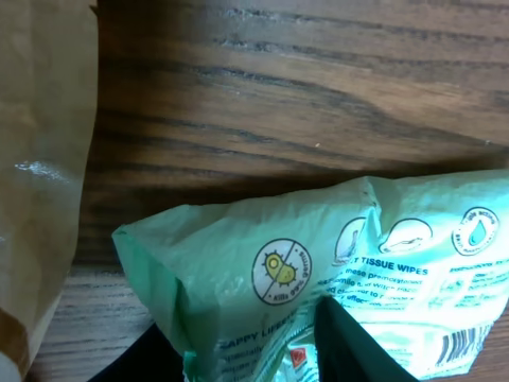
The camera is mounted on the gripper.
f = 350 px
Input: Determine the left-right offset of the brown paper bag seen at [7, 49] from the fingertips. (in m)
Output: 0.037 meters to the left
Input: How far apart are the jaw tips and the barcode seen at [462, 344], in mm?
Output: 66 millimeters
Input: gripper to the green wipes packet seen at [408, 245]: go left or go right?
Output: Right
